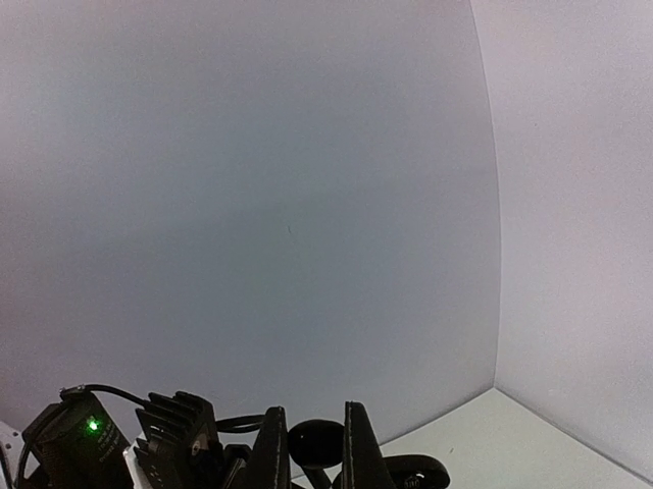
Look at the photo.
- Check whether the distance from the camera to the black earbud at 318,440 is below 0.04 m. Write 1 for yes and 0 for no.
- 0
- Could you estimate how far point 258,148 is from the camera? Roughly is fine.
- The camera is 0.44 m from point 258,148.
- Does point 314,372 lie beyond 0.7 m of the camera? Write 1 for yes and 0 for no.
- 0
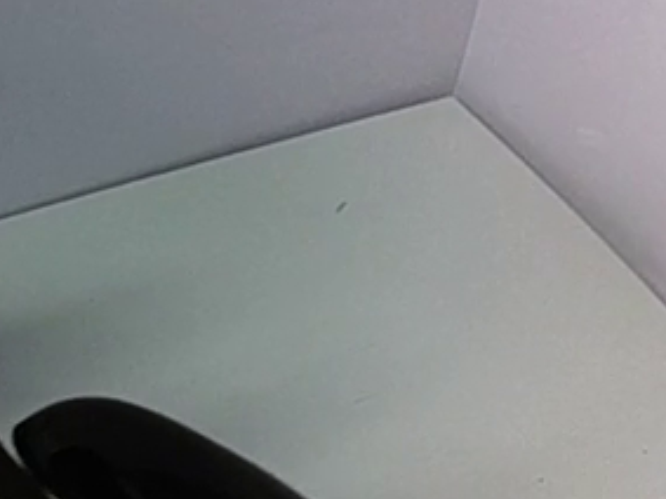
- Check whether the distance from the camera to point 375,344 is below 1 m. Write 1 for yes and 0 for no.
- 1
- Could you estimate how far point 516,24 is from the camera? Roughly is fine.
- The camera is 0.71 m from point 516,24.
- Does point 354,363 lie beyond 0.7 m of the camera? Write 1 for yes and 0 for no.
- 0
